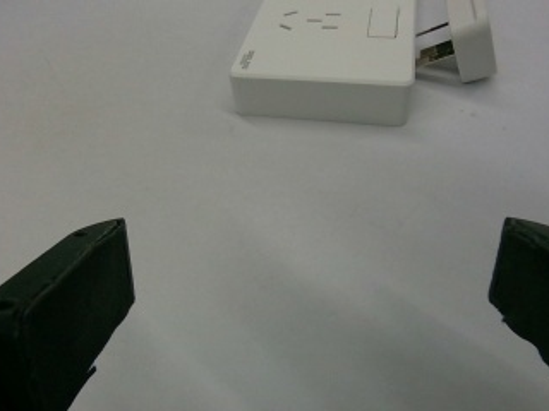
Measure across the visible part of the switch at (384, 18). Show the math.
Physical span ≈ 1.4 cm
Opposite edges: (369, 18), (397, 18)
Apparent span = 397 − 369 = 28 px
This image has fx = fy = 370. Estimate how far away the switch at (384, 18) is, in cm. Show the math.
Distance from the camera = focal length × physical span / apparent span = 370 × 1.4 / 28 = 18.5 cm
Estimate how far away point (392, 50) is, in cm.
17.6
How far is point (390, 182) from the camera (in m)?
0.162
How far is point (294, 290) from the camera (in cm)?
13.7
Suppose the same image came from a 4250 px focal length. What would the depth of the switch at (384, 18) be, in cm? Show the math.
Distance from the camera = focal length × physical span / apparent span = 4250 × 1.4 / 28 = 212.5 cm
